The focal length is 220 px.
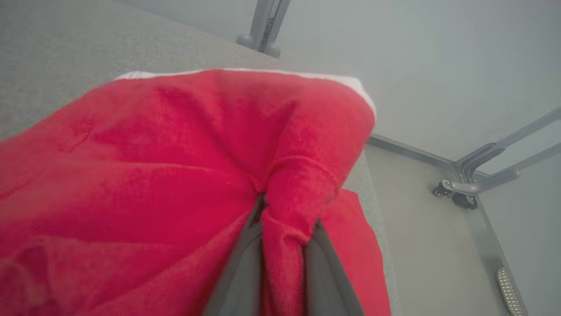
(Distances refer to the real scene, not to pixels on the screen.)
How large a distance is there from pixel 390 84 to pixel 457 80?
0.567 feet

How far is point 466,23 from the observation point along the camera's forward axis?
45.8cm

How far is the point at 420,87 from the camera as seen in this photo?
59.7 centimetres

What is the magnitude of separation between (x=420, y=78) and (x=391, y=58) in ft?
0.360

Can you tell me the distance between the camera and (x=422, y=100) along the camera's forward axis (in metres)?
0.631

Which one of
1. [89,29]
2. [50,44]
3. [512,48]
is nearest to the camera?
[50,44]

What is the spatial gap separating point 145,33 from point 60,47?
0.093m

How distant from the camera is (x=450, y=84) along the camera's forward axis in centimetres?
57.7

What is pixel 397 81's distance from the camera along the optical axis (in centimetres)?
59.2

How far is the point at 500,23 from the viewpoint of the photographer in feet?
1.452

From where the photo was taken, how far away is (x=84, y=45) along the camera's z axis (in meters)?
0.208

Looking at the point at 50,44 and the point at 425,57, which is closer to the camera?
the point at 50,44

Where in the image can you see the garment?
(175, 153)

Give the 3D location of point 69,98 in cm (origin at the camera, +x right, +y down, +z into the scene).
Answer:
(-17.2, -6.4, 17.0)

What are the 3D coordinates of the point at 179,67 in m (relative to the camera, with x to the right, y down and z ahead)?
(-0.115, -0.124, 0.243)

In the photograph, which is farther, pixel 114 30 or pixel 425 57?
pixel 425 57

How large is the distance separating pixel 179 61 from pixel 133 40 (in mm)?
57

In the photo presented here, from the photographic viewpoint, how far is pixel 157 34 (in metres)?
0.265
